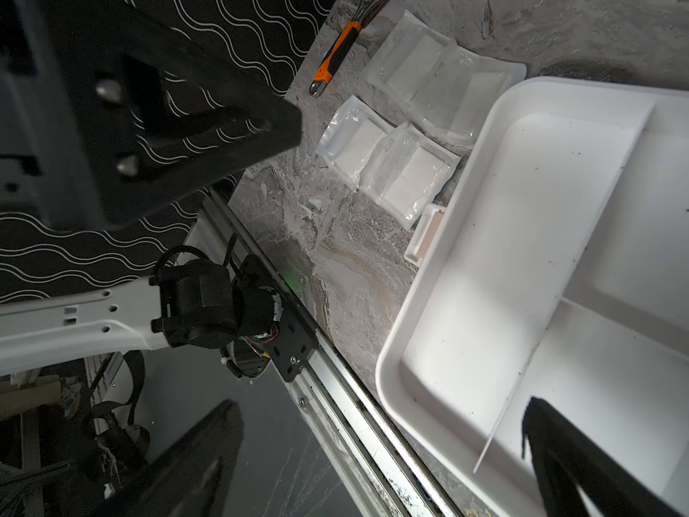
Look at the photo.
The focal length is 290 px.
Relative to the jaws, the side-to-side position of the white tray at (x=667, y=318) is 14.4 cm right.
The lateral and vertical move bringing the gripper in line with the white gauze packet at (x=357, y=128) is 4.5 cm left and 5.3 cm up.
